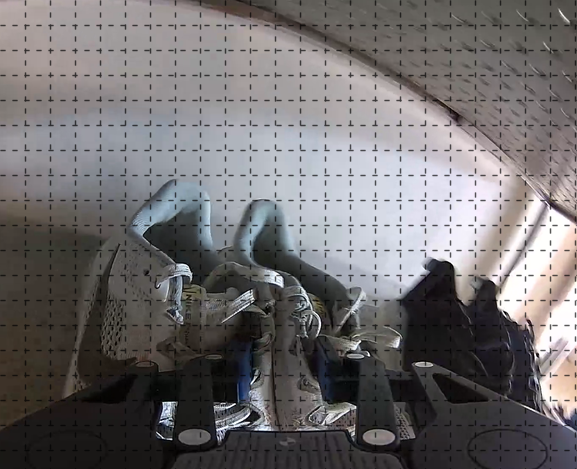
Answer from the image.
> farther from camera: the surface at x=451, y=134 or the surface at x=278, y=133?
the surface at x=451, y=134
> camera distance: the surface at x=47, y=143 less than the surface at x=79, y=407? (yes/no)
no
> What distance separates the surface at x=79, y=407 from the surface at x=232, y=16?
27.3 centimeters
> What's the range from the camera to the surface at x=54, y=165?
21.6 centimeters
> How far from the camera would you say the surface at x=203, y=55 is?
21.9 centimeters
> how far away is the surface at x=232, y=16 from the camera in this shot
21.2 centimeters
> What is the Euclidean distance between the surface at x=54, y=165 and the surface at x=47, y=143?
2.2 centimeters
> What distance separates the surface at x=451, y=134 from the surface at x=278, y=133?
19.4 centimeters
